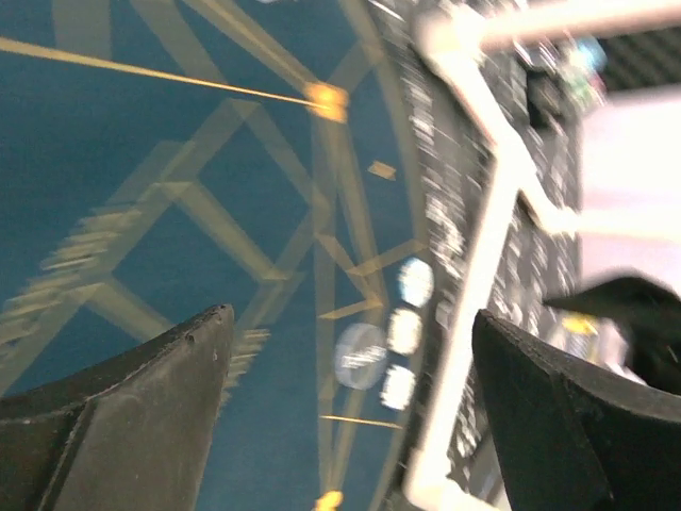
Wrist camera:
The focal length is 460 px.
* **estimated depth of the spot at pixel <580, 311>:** 36.0 cm
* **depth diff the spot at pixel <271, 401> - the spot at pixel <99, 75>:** 9.6 cm
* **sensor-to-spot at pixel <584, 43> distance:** 64.7 cm
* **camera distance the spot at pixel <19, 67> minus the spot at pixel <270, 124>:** -9.4 cm
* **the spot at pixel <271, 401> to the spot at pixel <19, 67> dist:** 21.6 cm
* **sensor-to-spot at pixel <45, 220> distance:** 18.8 cm
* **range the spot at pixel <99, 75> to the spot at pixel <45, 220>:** 6.5 cm
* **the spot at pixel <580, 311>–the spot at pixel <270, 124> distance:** 27.7 cm
